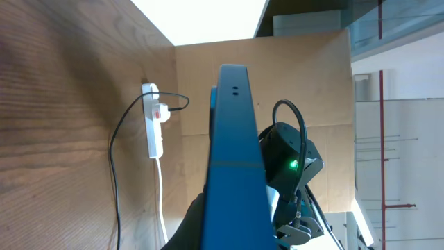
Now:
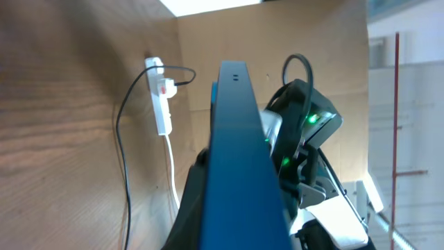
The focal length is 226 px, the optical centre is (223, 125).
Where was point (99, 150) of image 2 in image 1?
[90, 170]
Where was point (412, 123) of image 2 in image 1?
[398, 156]
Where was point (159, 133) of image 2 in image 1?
[150, 156]
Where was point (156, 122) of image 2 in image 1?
[148, 145]
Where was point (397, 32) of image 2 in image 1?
[381, 71]
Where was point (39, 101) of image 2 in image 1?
[39, 121]
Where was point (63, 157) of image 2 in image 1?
[55, 176]
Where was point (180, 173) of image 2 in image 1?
[167, 197]
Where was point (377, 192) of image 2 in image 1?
[366, 226]
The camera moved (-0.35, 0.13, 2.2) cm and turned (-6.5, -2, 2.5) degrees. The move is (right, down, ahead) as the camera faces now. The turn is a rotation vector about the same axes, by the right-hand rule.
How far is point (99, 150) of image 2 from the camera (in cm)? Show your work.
Same point in image 1: (90, 170)
Lens distortion: small
Corrected for the turn = (90, 170) rotated by (6.5, 2, -2.5) degrees = (104, 149)
Shift in x = 104 − 99 = 5 px, too small to triangulate
Estimated depth ≈ 35.4 cm
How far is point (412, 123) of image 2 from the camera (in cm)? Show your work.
Same point in image 1: (398, 156)
Lens distortion: small
Corrected for the turn = (398, 156) rotated by (6.5, 2, -2.5) degrees = (410, 123)
Shift in x = 410 − 412 = -2 px, too small to triangulate
Estimated depth ≈ 288.4 cm
